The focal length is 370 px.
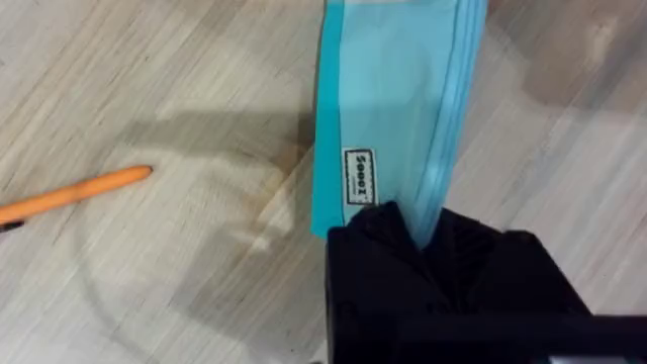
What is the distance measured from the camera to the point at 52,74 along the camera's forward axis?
0.225 m

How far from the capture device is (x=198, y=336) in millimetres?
247

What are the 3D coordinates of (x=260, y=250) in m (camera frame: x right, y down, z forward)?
(-0.041, 0.044, 0.250)

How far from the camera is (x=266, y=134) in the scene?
0.810 feet

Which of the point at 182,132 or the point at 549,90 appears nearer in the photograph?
the point at 182,132

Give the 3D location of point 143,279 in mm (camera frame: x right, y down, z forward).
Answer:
(-115, 61, 239)

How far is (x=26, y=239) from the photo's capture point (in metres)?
0.227

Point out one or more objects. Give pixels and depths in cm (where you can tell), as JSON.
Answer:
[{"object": "bag", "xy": [389, 101]}, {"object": "orange pen", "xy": [75, 192], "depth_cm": 22.4}]

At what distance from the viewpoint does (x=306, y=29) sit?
0.247 metres

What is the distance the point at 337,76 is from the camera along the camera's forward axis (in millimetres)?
226

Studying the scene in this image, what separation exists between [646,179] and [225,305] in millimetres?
339

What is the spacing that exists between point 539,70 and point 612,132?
0.261ft

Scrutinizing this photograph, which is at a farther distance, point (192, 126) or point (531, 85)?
point (531, 85)

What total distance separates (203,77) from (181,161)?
0.056m

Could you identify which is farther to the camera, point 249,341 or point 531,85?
point 531,85

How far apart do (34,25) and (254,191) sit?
0.540 ft

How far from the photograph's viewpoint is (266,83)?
0.245m

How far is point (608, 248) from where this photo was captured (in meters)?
0.293
